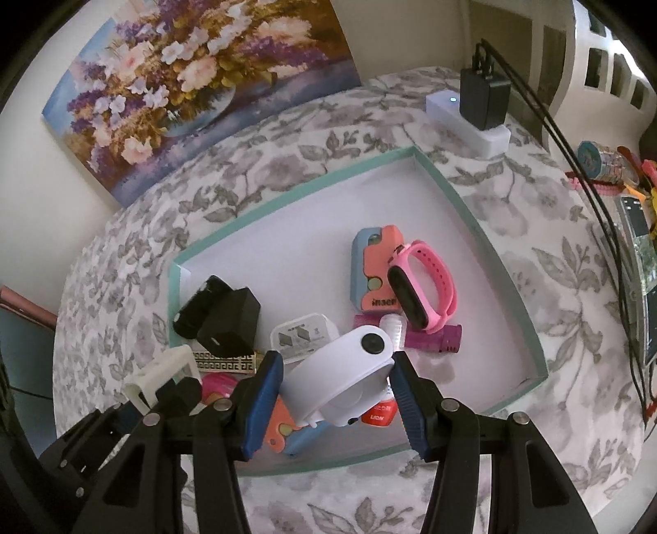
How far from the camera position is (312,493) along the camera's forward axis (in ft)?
0.51

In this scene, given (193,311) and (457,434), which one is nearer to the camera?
(457,434)

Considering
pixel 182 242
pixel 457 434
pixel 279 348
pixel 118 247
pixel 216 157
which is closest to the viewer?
pixel 457 434

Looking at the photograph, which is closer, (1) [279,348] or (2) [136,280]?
(1) [279,348]

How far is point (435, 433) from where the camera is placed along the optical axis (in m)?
0.07

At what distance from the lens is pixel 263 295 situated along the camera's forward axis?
0.23 m

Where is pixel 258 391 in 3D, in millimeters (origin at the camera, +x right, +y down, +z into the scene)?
(-27, 37, 84)

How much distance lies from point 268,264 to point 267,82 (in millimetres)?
326

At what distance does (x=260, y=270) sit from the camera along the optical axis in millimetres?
238

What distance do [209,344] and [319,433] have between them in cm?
11.1

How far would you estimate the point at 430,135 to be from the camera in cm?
24.6

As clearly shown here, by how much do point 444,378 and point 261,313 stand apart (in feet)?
0.53

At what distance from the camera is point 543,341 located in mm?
146

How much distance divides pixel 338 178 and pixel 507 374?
22.4 cm

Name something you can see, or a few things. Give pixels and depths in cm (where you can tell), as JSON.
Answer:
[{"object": "black adapter", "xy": [480, 107], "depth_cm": 17.3}, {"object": "pink wristband", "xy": [423, 284]}, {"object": "white charger", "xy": [301, 339], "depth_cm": 15.7}]

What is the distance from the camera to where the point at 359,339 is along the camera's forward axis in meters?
0.11

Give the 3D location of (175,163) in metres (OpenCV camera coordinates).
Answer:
(-0.319, -0.254, 0.392)

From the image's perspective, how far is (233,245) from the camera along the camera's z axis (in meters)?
0.26
